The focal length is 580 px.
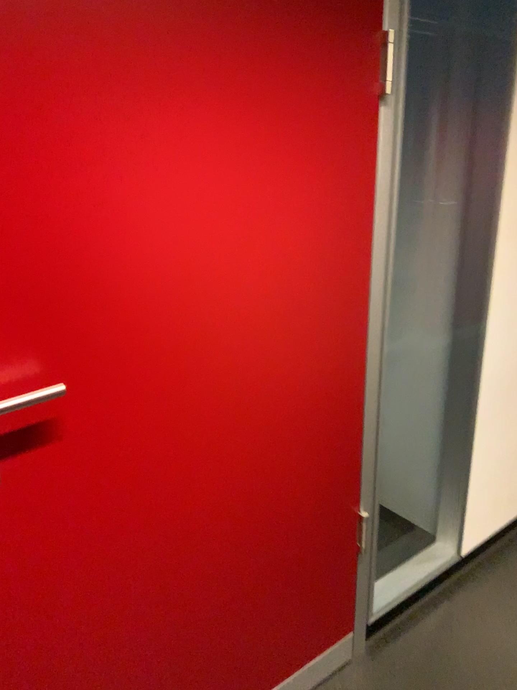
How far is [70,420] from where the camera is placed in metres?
0.94

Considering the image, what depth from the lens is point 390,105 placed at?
1.23 metres

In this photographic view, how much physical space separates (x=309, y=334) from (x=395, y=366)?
3.02 feet

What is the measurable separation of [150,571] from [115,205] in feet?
2.31

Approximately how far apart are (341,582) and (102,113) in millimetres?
1306

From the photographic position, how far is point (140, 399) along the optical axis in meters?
1.02

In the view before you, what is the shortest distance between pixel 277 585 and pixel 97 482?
61 cm

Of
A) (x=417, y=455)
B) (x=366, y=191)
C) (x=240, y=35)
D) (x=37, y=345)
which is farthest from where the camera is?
(x=417, y=455)

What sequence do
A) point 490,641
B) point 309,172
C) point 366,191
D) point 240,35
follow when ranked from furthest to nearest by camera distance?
point 490,641, point 366,191, point 309,172, point 240,35

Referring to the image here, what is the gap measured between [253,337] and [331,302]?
22 centimetres

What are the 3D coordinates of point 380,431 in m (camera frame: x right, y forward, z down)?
(0.46, 2.16, 0.35)

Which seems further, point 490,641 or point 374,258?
point 490,641

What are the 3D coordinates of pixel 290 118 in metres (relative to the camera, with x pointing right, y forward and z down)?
(0.06, 1.07, -0.41)

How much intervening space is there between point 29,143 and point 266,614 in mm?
1153

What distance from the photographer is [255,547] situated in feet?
4.28

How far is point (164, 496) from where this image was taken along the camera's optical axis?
1.10 m

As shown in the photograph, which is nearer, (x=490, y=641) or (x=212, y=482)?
(x=212, y=482)

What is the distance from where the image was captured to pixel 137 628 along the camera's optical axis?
3.73 feet

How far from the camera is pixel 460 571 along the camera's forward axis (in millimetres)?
1981

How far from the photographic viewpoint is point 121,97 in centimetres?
87

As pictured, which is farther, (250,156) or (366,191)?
(366,191)

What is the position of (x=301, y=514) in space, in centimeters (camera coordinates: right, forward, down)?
(11, 138, 42)

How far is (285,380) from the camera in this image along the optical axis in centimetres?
123
